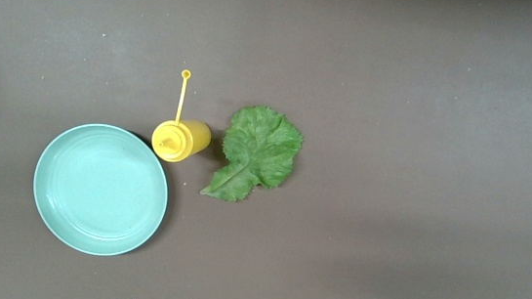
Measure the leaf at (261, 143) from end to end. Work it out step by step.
Actual size ≈ 14.2 cm
Opposite edges: (238, 199), (275, 112)
Size in the image = √((275 - 238)² + (199 - 112)²) = 95 px
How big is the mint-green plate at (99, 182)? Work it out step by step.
Actual size ≈ 19.9 cm
Opposite edges: (51, 141), (148, 238)
Size in the image = √((148 - 51)² + (238 - 141)²) = 137 px
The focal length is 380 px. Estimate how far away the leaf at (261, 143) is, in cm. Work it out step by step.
Distance = focal length × actual size / size in the image = 380 × 14.2 / 95 = 56.8 cm
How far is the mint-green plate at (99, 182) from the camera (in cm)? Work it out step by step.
Distance = focal length × actual size / size in the image = 380 × 19.9 / 137 = 55.2 cm
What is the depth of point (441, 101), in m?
0.56
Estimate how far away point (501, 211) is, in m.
0.58
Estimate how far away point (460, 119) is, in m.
0.57
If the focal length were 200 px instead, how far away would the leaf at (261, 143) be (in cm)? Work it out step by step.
Distance = focal length × actual size / size in the image = 200 × 14.2 / 95 = 29.9 cm
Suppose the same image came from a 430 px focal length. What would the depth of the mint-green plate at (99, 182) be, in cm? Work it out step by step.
Distance = focal length × actual size / size in the image = 430 × 19.9 / 137 = 62.5 cm
